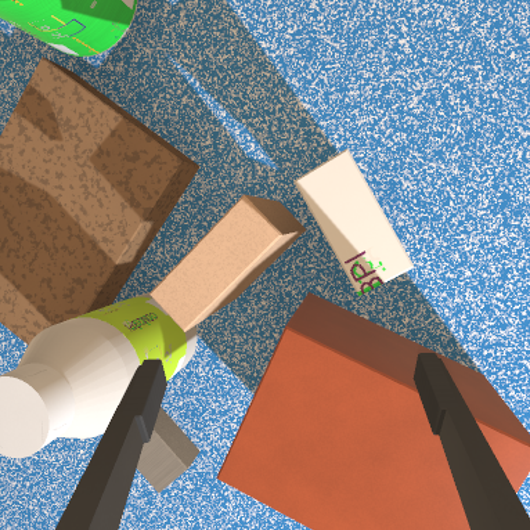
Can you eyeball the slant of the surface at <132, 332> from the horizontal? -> 90 degrees
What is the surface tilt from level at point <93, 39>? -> 90 degrees
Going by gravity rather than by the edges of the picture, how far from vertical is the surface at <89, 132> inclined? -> 90 degrees
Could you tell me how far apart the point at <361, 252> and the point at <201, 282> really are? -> 6.4 cm
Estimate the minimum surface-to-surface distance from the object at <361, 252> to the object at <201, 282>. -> 1.4 cm
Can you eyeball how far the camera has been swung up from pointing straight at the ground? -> 15 degrees
